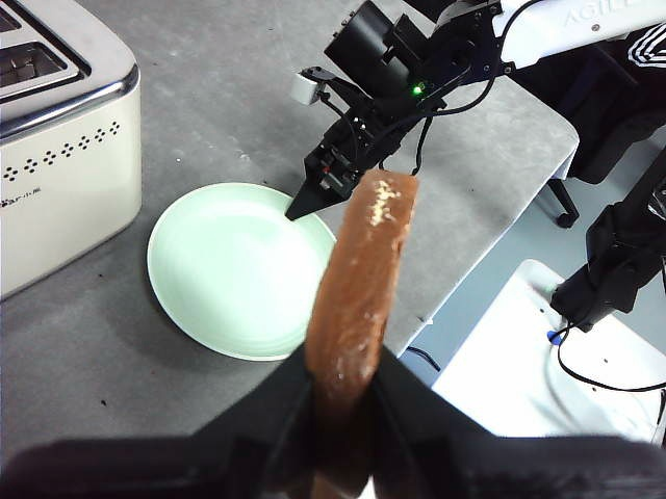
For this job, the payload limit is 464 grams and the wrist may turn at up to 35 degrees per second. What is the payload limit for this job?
The payload limit is 464 grams.
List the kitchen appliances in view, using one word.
Toaster
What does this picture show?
A gripper holds a brown, bread-like piece over a grey table with a pale green plate, a cream toaster and a black robot arm on it.
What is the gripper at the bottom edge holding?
A brown, bread-like piece
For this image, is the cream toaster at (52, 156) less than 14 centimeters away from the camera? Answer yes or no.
no
